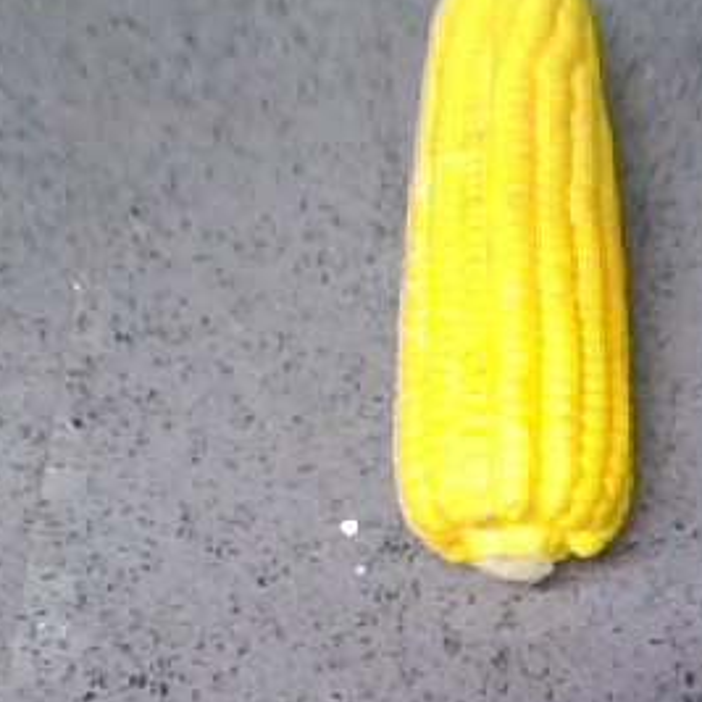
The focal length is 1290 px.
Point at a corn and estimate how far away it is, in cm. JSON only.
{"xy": [514, 421], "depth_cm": 26.1}
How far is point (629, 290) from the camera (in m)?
0.33
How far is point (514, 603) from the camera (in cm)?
29.4
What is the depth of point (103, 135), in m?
0.34
